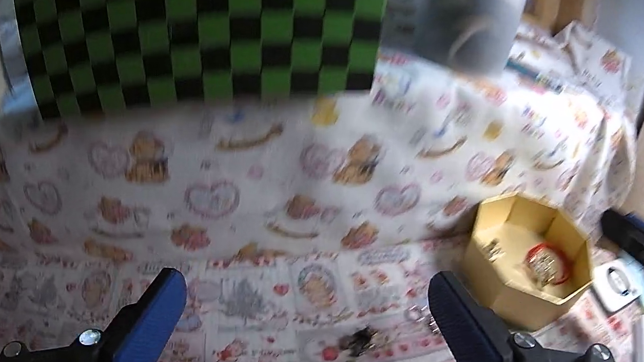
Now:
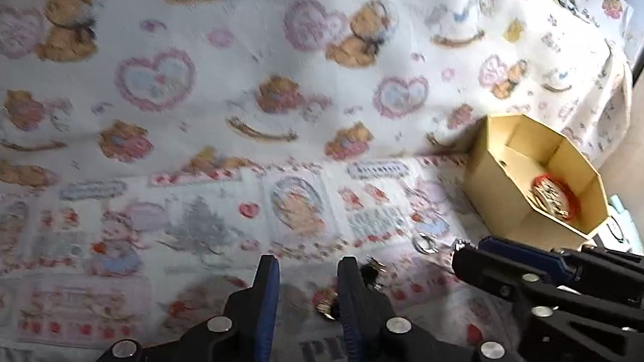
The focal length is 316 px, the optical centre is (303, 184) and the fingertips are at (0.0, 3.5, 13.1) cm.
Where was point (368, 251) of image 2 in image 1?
[368, 320]
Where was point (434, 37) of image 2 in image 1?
[419, 152]
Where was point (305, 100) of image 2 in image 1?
[321, 209]
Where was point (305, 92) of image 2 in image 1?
[321, 204]
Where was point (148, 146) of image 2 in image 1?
[207, 241]
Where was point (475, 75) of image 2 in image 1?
[462, 173]
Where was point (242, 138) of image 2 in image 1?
[277, 236]
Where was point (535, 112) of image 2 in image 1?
[531, 188]
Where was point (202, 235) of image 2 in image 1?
[246, 305]
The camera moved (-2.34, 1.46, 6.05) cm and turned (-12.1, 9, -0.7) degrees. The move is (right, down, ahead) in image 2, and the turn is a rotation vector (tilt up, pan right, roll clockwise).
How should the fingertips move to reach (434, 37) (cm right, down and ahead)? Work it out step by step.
In image 1: (419, 152)
Lens distortion: too large to triangulate
Depth by eye ≈ 14.6 cm
Right of the camera ≈ 7.0 cm
Down from the camera ≈ -7.9 cm
Offset = (right, down, depth) − fingertips = (7.0, -7.9, 14.6) − (0.0, 3.5, 13.1) = (7.0, -11.4, 1.5) cm
Between the fingers? no
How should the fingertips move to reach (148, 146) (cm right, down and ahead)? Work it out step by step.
In image 1: (207, 241)
Lens distortion: too large to triangulate
Depth by eye ≈ 15.3 cm
Right of the camera ≈ -8.3 cm
Down from the camera ≈ -2.0 cm
Offset = (right, down, depth) − fingertips = (-8.3, -2.0, 15.3) − (0.0, 3.5, 13.1) = (-8.3, -5.5, 2.2) cm
Between the fingers? no
